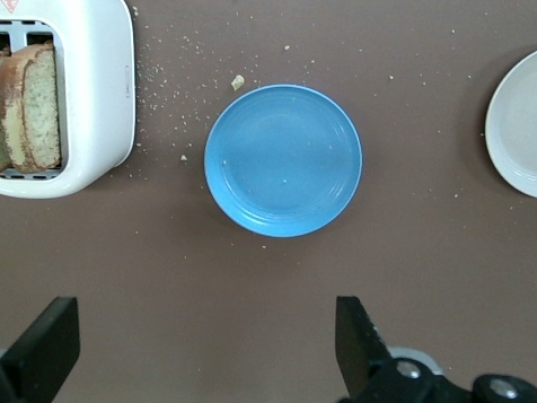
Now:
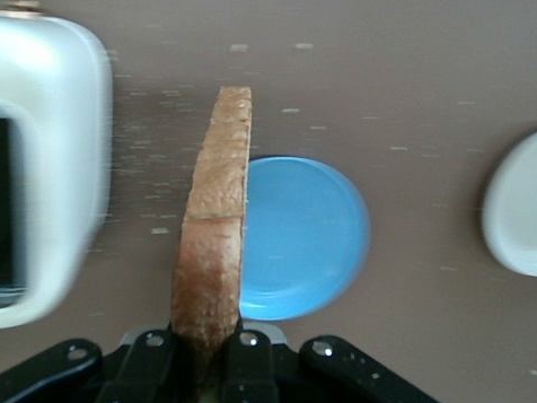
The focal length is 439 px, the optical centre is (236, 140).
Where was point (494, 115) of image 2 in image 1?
[486, 41]
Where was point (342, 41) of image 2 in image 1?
out of view
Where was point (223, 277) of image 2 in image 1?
moved
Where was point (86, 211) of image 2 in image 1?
[117, 125]
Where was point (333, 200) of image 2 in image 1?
[333, 125]
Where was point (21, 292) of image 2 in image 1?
[63, 167]
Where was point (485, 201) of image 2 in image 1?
[485, 124]
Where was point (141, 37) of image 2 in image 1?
out of view
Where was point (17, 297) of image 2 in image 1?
[61, 170]
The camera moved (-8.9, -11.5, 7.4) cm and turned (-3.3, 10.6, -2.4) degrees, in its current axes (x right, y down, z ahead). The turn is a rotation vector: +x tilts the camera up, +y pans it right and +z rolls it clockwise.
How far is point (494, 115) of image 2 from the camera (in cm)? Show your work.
Same point in image 1: (486, 41)
Lens distortion: small
With the camera's turn undone = (486, 41) rotated by (3.3, -10.6, 2.4) degrees = (394, 32)
Disparity in x = 394 - 494 = -100 px
Pixels from centre = 394 - 236 = 158 px
Depth = (focal length * move right - pixels from centre * move ahead) / disparity = (439 * (-8.9) - 158 * 7.4) / (-100) = (-3907.1 - 1169.2) / (-100) = -5076.3 / (-100) = 50.8 cm
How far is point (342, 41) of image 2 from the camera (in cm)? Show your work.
Same point in image 1: out of view, so can't triangulate
Depth by eye ~ 45.9 cm
